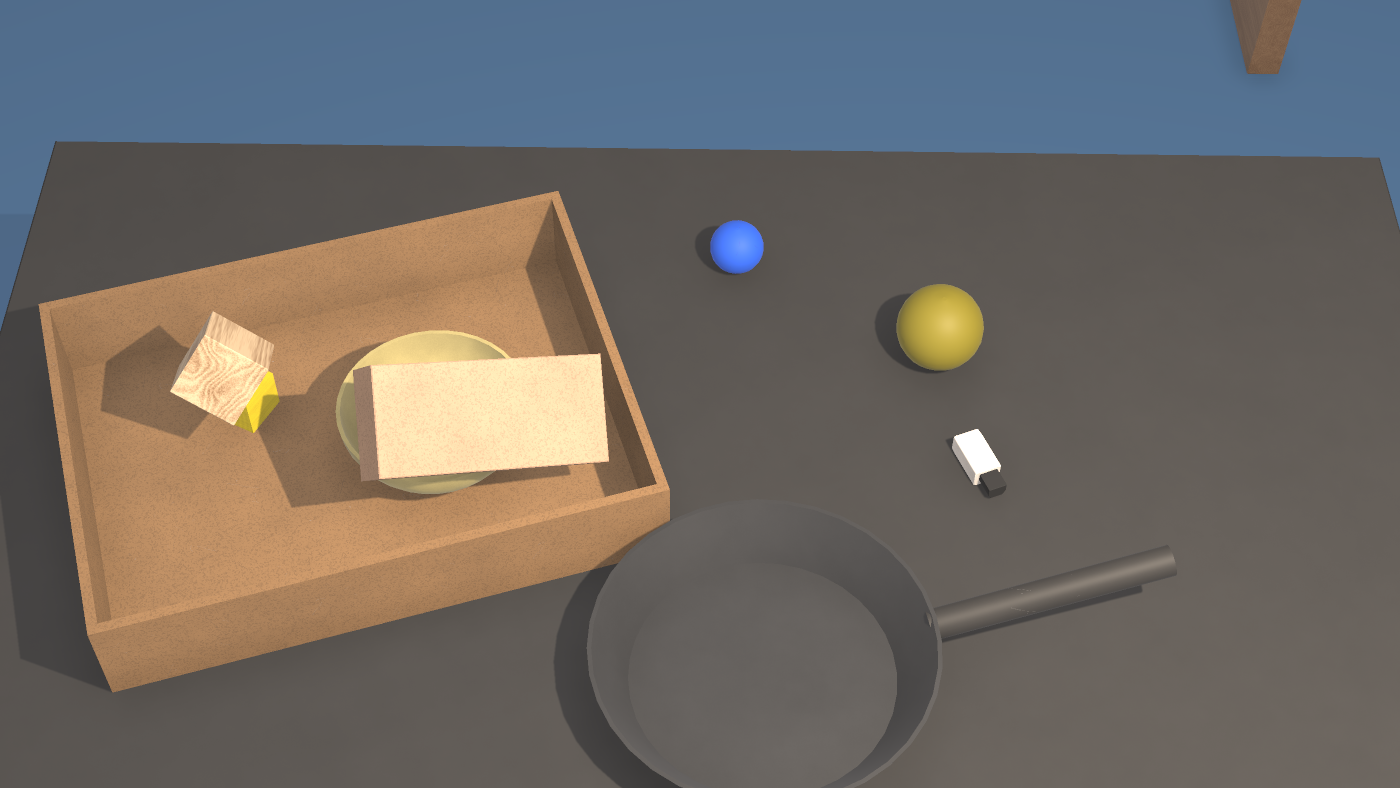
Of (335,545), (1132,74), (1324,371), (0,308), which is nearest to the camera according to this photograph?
(335,545)

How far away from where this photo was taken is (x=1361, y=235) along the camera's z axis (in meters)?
1.66

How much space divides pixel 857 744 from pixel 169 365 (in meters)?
0.61

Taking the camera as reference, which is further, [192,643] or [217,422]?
[217,422]

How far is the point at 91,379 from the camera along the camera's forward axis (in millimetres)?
1548

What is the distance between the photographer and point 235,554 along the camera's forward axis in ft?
4.76

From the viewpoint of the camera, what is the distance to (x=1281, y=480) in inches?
59.17

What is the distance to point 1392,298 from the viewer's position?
63.59 inches

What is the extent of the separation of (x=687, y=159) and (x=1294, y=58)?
1681mm

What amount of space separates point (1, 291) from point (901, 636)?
1.78m

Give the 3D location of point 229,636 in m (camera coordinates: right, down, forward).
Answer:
(-0.321, 0.165, 1.374)

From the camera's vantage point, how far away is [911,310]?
1529mm

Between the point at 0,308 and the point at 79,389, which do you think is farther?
the point at 0,308

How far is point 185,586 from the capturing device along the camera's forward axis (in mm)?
1433

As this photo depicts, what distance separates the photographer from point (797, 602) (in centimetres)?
142.8

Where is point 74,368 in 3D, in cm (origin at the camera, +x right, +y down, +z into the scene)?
(-48.2, -2.0, 155.3)

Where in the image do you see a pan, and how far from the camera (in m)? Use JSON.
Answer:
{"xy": [789, 644], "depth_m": 1.407}

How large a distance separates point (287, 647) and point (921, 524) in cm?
46.3
